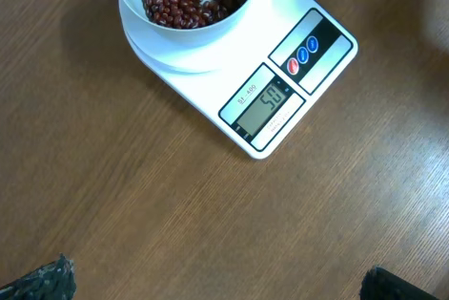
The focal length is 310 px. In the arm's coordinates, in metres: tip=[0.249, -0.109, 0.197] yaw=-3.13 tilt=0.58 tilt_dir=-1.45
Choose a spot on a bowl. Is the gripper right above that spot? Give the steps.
Bowl: pixel (199, 36)
Where the gripper would land: (235, 232)
Offset right in the picture ≈ -0.029 m
Offset up in the picture ≈ 0.160 m
Picture right, in the arm's axes = (cos(yaw), sin(yaw)) = (cos(-3.13), sin(-3.13)) = (-1.000, -0.012)
Picture up, in the arm's axes = (-sin(yaw), cos(yaw)) = (0.012, -1.000)
Move = offset right · picture right + offset up · picture up = -0.029 · (-1.000, -0.012) + 0.160 · (0.012, -1.000) = (0.031, -0.160) m
New position = tip + move = (0.249, -0.109) + (0.031, -0.160) = (0.280, -0.269) m
Distance to move = √(0.031² + (-0.160)²) = 0.163 m
Lined up (within 0.02 m)? 0.163 ≥ 0.02, so no
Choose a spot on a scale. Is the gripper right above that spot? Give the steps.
Scale: pixel (253, 77)
Where the gripper would land: (235, 232)
Offset right in the picture ≈ 0.016 m
Offset up in the picture ≈ 0.146 m
Picture right, in the arm's axes = (cos(yaw), sin(yaw)) = (cos(-3.13), sin(-3.13)) = (-1.000, -0.012)
Picture up, in the arm's axes = (-sin(yaw), cos(yaw)) = (0.012, -1.000)
Move = offset right · picture right + offset up · picture up = 0.016 · (-1.000, -0.012) + 0.146 · (0.012, -1.000) = (-0.014, -0.146) m
New position = tip + move = (0.249, -0.109) + (-0.014, -0.146) = (0.235, -0.255) m
Distance to move = √((-0.014)² + (-0.146)²) = 0.147 m
Lined up (within 0.02 m)? 0.147 ≥ 0.02, so no
